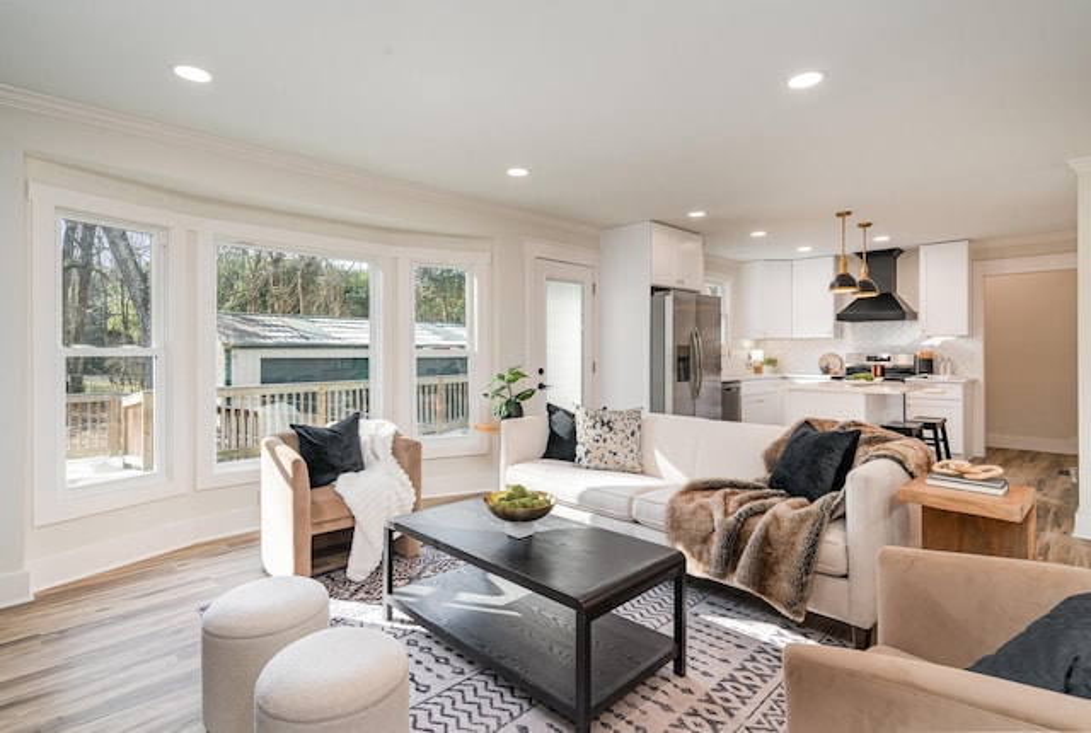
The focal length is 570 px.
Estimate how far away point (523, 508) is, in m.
2.439
